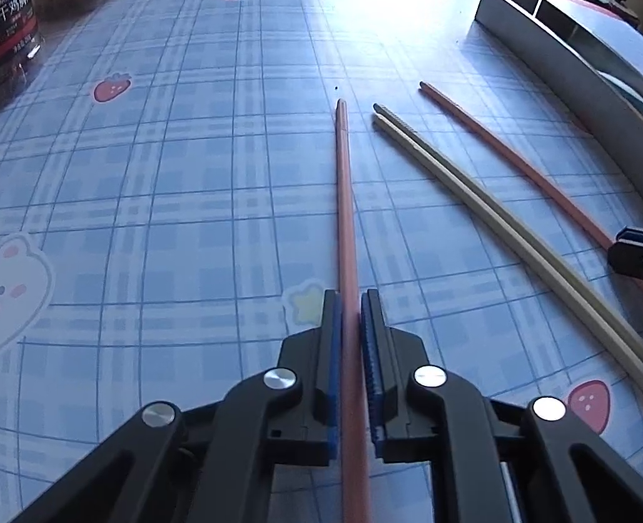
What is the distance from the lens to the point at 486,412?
0.223 ft

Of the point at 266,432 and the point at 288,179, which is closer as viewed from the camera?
the point at 266,432

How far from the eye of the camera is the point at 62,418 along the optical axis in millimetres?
102

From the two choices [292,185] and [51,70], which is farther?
[51,70]

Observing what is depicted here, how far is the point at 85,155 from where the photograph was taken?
16.1cm

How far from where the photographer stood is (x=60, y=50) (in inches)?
8.40

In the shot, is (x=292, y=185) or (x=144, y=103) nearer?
(x=292, y=185)

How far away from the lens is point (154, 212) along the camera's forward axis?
14.8cm

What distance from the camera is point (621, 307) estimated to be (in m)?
0.143

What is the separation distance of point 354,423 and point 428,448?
46mm

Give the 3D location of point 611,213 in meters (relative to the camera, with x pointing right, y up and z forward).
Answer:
(0.167, 0.022, 0.175)

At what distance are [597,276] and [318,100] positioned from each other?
6.80 inches

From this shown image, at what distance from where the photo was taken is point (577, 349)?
0.132 metres

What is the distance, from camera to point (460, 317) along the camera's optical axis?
13.7 cm

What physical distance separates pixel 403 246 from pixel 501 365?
0.061 m

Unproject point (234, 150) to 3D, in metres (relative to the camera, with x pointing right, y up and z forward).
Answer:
(-0.041, 0.051, 0.171)

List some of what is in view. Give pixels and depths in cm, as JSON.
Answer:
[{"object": "pink chopstick", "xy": [345, 198], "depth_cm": 15.8}]

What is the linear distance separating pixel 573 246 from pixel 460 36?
0.213 metres
